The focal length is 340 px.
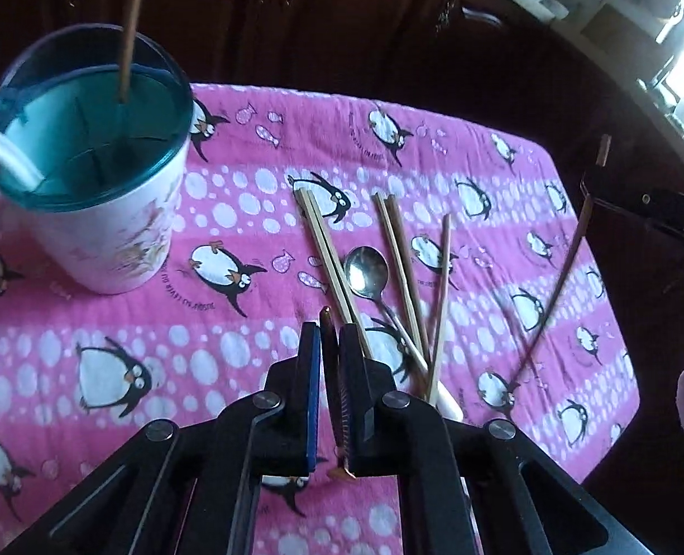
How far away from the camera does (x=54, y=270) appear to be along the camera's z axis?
184 millimetres

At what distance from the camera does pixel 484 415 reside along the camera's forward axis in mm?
252

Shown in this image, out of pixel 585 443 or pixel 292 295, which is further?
pixel 585 443

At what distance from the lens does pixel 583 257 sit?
1.387 ft

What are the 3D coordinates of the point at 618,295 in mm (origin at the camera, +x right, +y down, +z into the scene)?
(711, 61, 675)

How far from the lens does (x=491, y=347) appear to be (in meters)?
0.290

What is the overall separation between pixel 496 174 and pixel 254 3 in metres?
0.569

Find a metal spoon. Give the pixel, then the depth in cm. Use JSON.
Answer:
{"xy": [368, 271], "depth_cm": 27.6}

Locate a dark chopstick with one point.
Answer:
(330,363)

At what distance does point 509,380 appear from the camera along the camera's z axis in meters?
0.278

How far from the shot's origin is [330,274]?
0.865 ft

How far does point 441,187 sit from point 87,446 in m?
0.394

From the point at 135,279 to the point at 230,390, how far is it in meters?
0.095

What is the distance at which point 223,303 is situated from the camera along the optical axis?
8.92 inches

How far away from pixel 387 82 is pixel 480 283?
715mm

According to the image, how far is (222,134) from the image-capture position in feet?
0.864

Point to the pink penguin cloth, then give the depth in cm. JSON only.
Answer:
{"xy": [52, 346], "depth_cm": 16.3}

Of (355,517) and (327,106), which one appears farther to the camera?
(327,106)

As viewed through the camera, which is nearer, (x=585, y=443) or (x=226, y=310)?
(x=226, y=310)

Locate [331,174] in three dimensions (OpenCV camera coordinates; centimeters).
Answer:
(-1.0, -9.6, 31.2)
